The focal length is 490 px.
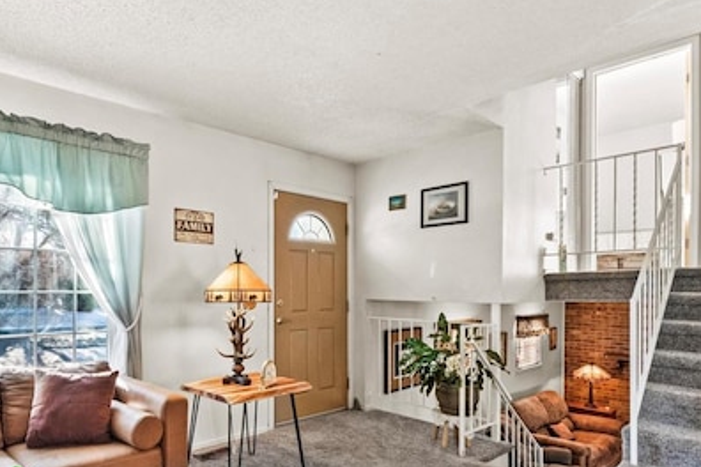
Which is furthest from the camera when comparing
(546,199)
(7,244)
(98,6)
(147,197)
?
(546,199)

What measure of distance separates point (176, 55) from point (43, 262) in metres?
1.58

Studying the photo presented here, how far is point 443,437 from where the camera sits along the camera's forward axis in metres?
3.75

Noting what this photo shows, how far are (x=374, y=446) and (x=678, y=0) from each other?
3236 mm

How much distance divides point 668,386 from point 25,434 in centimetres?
385

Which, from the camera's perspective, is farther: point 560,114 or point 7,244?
point 560,114

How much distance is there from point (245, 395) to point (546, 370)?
394 cm

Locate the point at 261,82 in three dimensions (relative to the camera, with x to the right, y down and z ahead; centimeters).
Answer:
(-58, -95, 322)

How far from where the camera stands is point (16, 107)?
117 inches

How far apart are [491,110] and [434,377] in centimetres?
214

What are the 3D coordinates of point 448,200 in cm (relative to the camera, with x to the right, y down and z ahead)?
(86, -27, 455)

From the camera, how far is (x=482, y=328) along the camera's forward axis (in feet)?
13.7

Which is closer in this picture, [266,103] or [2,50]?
[2,50]

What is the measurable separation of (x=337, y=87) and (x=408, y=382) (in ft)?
9.73

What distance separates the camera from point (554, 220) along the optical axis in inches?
199

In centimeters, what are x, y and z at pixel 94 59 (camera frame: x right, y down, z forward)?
(-147, -98, 281)

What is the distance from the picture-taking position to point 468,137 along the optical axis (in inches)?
177

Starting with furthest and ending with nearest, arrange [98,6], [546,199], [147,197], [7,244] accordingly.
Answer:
[546,199] > [147,197] > [7,244] > [98,6]

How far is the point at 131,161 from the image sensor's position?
3.39 m

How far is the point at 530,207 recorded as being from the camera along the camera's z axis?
464 centimetres

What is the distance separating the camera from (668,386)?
318 centimetres

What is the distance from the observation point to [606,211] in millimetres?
6957
